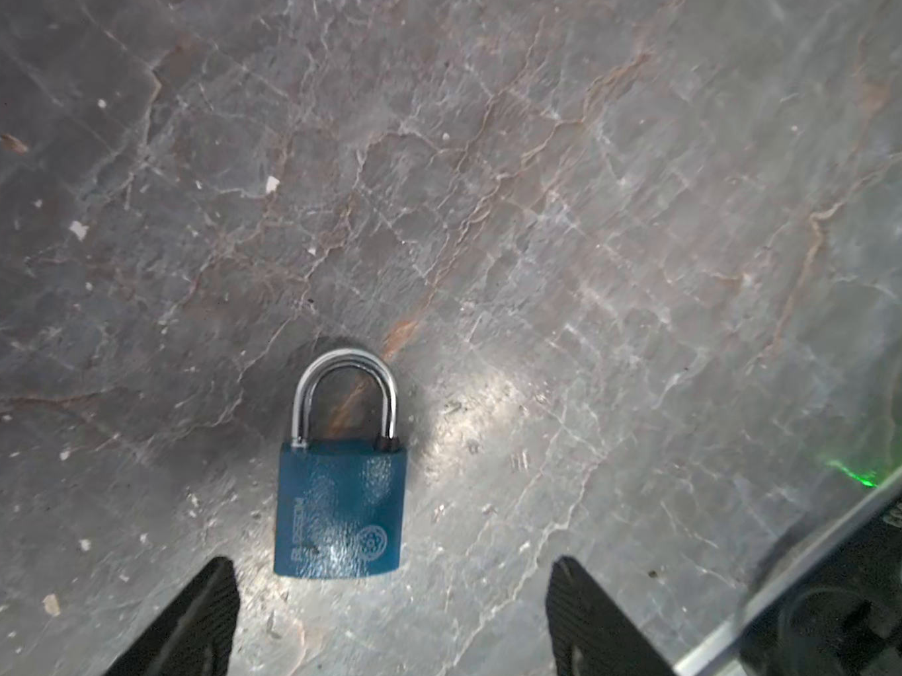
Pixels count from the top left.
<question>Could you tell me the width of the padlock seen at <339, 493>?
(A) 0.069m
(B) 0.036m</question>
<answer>B</answer>
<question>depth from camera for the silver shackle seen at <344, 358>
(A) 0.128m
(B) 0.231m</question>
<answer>A</answer>
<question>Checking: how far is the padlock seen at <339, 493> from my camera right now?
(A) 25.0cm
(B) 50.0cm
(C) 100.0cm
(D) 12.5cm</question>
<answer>D</answer>
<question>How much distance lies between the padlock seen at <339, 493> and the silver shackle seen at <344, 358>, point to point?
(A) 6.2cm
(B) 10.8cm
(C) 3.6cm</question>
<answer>C</answer>
